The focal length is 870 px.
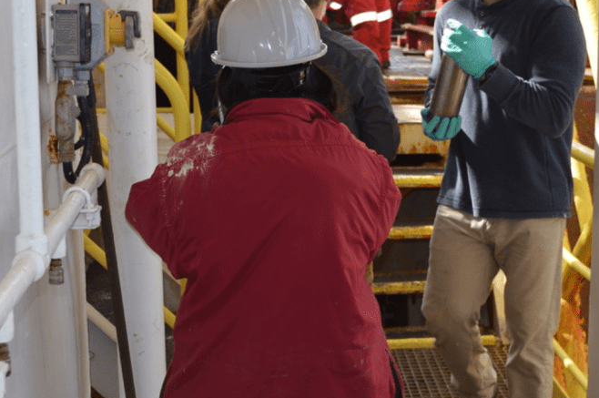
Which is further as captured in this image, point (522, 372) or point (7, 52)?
point (522, 372)

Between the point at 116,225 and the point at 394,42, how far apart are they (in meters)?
7.95

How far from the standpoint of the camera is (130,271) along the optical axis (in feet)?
8.42

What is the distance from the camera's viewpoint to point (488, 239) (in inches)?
119

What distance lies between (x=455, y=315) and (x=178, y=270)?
5.23 ft

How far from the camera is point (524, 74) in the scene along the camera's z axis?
114 inches

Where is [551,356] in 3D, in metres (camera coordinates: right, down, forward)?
(0.87, 0.54, 2.98)

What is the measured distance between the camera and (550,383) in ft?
9.75

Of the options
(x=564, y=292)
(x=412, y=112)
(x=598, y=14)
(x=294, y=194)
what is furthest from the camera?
(x=412, y=112)

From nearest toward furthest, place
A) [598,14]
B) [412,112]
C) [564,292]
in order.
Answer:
[598,14] < [564,292] < [412,112]

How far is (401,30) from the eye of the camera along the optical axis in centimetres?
1025

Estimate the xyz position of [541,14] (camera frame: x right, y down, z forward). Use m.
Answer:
(0.79, -0.61, 2.83)

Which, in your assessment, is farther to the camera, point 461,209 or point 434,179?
point 434,179

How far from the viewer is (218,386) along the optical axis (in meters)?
1.67

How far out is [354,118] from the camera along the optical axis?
2889 mm

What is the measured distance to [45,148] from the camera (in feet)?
6.79

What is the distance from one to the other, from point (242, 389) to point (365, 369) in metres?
0.24

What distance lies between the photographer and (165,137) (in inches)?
219

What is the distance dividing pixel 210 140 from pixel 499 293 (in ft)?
8.95

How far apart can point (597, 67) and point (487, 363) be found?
3.98 feet

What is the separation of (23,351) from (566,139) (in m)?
1.90

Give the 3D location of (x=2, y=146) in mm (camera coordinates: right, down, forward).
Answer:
(-594, -106, 1775)

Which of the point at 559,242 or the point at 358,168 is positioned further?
the point at 559,242
